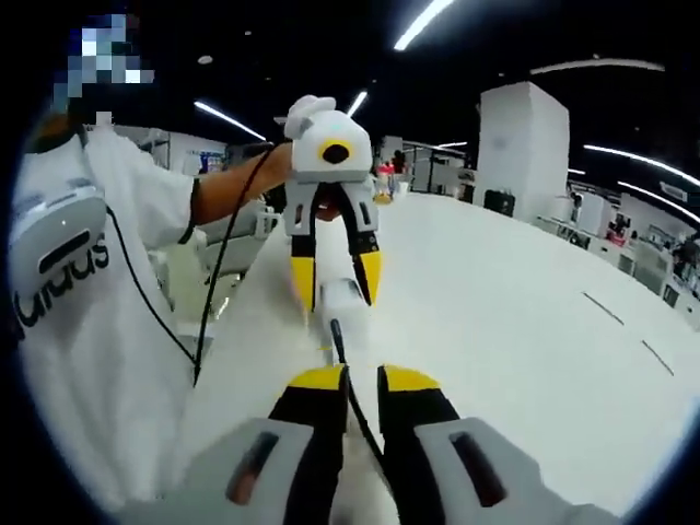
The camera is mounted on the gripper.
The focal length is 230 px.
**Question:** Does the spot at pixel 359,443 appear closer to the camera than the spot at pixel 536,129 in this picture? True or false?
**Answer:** True.

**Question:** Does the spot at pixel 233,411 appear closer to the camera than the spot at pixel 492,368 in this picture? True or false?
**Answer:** True.

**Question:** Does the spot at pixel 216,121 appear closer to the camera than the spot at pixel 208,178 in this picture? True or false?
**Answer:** False.

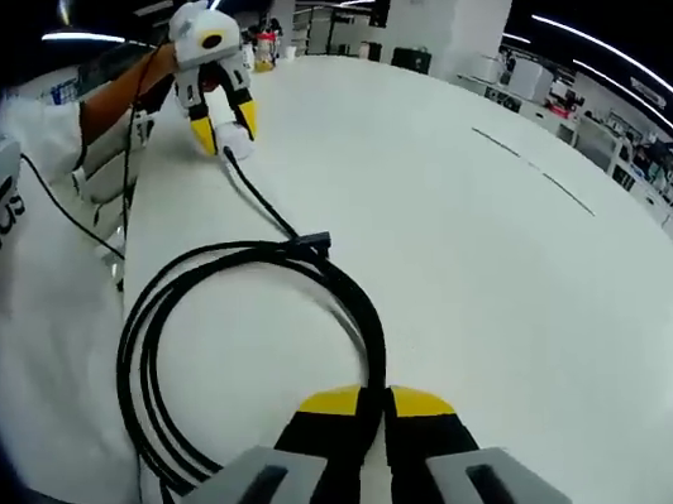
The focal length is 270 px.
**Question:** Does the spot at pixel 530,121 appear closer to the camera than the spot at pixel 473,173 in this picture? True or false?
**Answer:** False.

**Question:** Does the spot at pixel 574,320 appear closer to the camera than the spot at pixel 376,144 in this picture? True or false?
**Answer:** True.

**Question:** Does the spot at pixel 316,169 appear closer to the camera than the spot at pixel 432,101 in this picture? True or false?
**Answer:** True.

